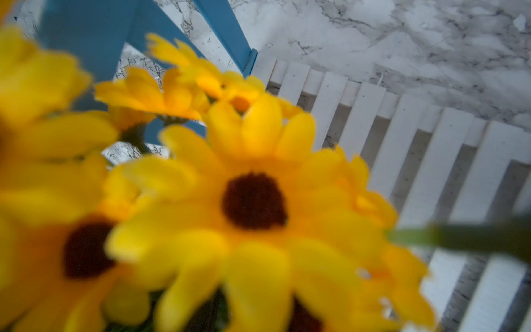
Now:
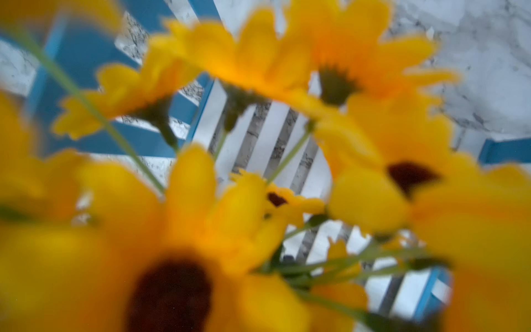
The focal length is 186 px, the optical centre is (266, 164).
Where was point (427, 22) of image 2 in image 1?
[515, 9]
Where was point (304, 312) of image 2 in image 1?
moved
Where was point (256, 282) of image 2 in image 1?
moved
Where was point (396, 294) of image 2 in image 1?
out of view
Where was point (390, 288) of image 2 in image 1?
out of view
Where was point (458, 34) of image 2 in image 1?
out of view
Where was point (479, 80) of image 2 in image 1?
out of view
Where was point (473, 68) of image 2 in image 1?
out of view
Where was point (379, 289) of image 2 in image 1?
out of view
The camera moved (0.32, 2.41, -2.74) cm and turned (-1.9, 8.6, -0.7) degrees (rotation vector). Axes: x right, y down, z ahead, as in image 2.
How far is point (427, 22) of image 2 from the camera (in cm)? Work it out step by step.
In image 1: (515, 9)
Lens distortion: small, but non-square pixels can throw off triangulation
Depth ≈ 20.1 cm
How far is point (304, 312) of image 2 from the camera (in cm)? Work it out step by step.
In image 1: it moved, so can't triangulate
Depth ≈ 5.5 cm
